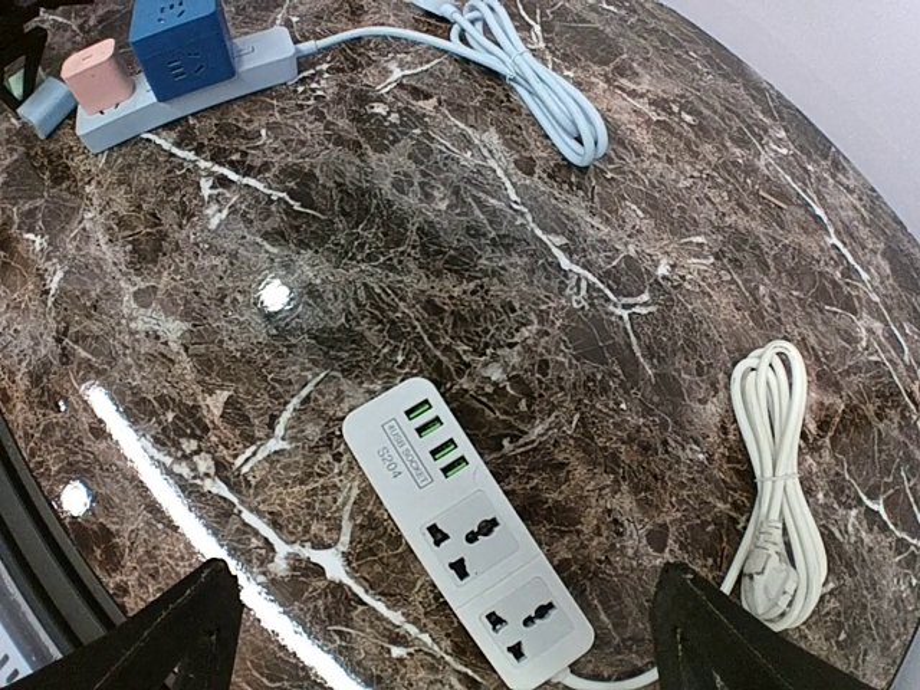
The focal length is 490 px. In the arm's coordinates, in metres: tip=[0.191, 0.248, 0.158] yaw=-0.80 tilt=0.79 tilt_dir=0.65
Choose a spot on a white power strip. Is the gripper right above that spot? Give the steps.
White power strip: at (467, 539)
Where the gripper would land: (417, 551)
Gap right in the picture ≈ 0.023 m
Gap up in the picture ≈ 0.006 m
Picture right, in the arm's axes = (cos(yaw), sin(yaw)) = (cos(-0.80), sin(-0.80)) = (0.697, -0.717)
Picture up, in the arm's axes = (-sin(yaw), cos(yaw)) = (0.717, 0.697)
Move = gap right × picture right + gap up × picture up = 0.023 × (0.697, -0.717) + 0.006 × (0.717, 0.697) = (0.020, -0.012) m
Goal = tip + move = (0.191, 0.248) + (0.020, -0.012) = (0.211, 0.236) m
Length of the move = √(0.020² + (-0.012)²) = 0.023 m
Lined up (within 0.02 m)? 0.023 ≥ 0.02, so no
